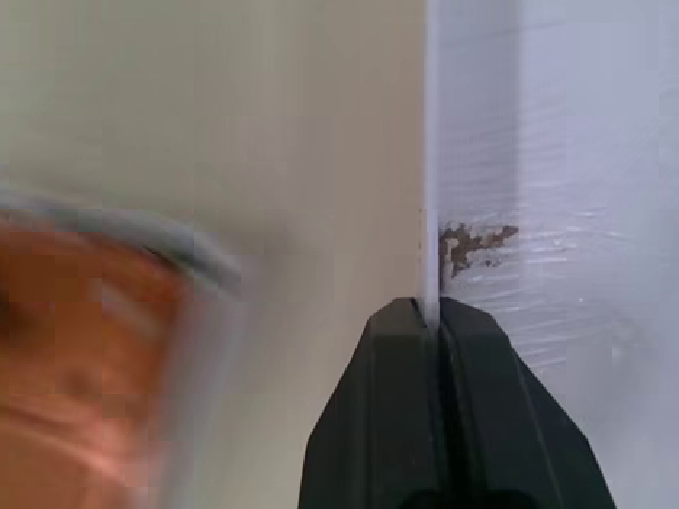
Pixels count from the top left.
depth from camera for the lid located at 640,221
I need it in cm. Roughly 12.3 cm
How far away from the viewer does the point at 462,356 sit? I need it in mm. Roughly 72 mm
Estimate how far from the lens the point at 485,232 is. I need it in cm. Roughly 11.8 cm
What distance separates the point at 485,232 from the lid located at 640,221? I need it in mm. Roughly 37 mm
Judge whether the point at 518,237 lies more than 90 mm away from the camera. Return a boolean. True
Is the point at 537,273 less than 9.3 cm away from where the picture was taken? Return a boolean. False
